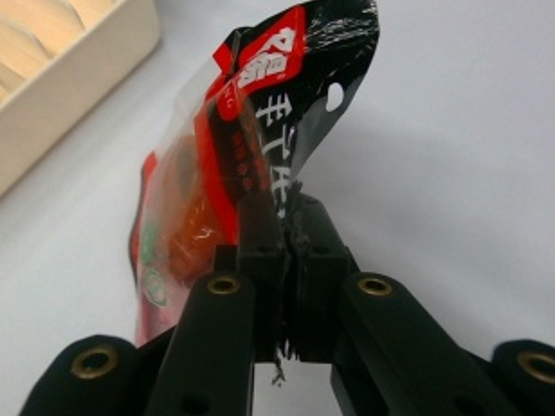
Roughly how far is point (x=8, y=290) from point (x=80, y=20) in the actual scene, in centimetres?
Answer: Roughly 16.7 centimetres in a straight line.
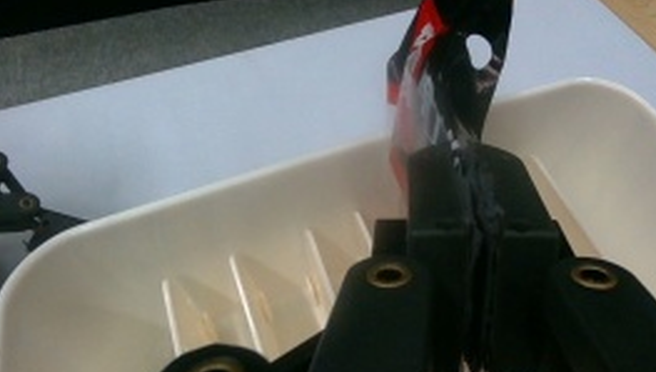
Roughly how far is point (x=98, y=230) from point (x=68, y=156) in the actual scene, in centimetres?
Answer: Roughly 15.7 centimetres in a straight line.
